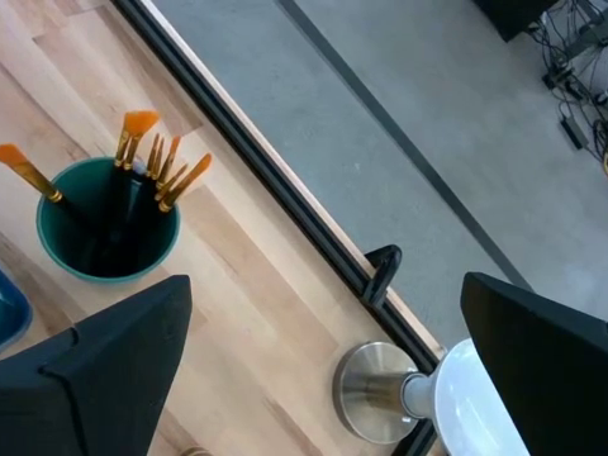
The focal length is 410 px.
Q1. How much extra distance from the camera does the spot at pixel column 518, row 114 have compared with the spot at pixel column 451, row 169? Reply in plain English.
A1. The difference in camera distance, the spot at pixel column 518, row 114 minus the spot at pixel column 451, row 169, is 0.33m.

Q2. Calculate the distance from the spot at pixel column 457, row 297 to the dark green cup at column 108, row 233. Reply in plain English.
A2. The Euclidean distance from the spot at pixel column 457, row 297 to the dark green cup at column 108, row 233 measures 1.56m.

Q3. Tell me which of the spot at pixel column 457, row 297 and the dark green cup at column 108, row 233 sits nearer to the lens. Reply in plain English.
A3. Weighing the spot at pixel column 457, row 297 against the dark green cup at column 108, row 233 for camera distance, the nearer is the dark green cup at column 108, row 233.

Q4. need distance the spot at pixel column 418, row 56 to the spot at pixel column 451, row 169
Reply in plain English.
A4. The direct distance between the spot at pixel column 418, row 56 and the spot at pixel column 451, row 169 works out to 0.60m.

